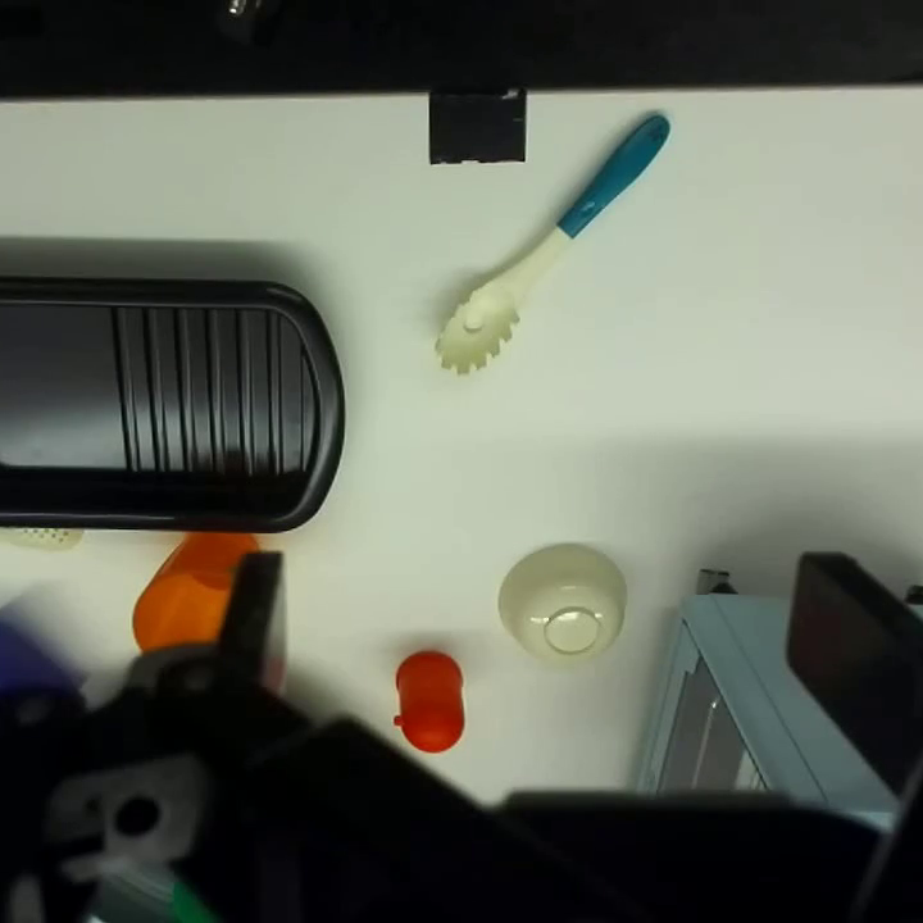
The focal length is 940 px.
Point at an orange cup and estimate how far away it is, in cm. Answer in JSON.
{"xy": [180, 607], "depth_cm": 52.7}
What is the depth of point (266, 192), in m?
0.503
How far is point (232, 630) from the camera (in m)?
0.129
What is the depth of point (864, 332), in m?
0.530
